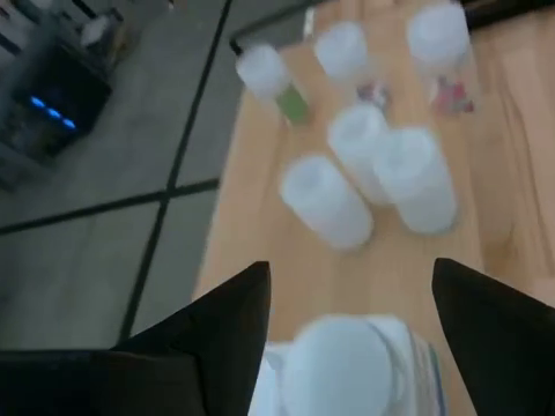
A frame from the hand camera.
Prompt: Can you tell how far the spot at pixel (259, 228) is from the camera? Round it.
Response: 0.3 m

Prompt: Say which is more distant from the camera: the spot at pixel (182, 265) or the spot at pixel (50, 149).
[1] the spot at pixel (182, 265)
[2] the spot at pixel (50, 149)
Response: 2

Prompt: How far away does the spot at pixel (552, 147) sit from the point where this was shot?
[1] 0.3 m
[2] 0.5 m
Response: 1

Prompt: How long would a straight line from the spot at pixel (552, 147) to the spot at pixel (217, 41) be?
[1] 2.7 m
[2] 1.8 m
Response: 1

